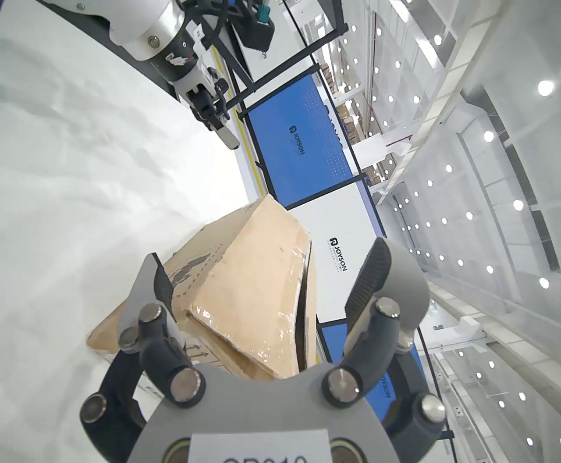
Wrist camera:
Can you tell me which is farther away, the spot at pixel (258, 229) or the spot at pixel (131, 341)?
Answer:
The spot at pixel (258, 229).
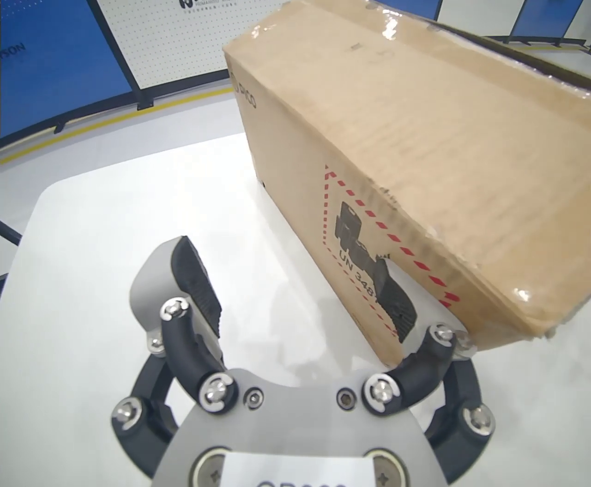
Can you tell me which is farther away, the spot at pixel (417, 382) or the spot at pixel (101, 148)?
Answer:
The spot at pixel (101, 148).
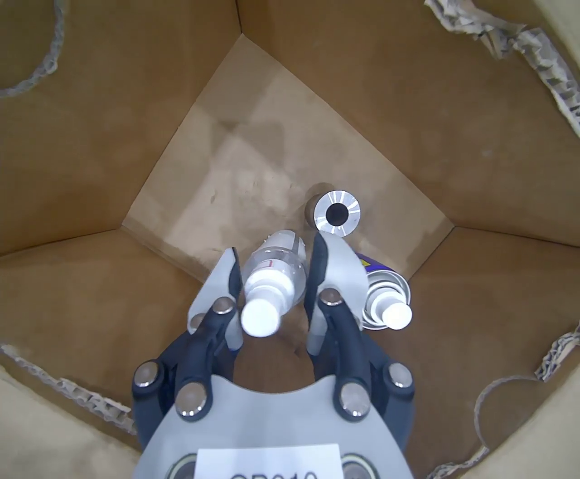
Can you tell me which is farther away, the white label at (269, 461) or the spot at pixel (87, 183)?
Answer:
The spot at pixel (87, 183).
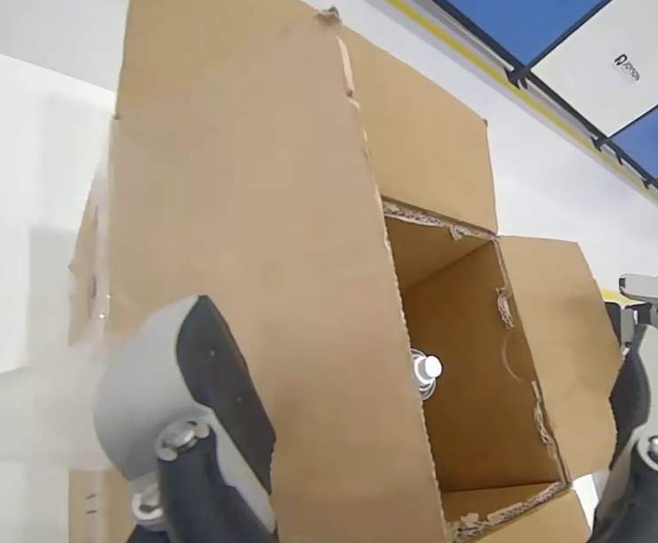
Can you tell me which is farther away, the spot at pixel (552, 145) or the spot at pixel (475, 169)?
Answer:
The spot at pixel (552, 145).
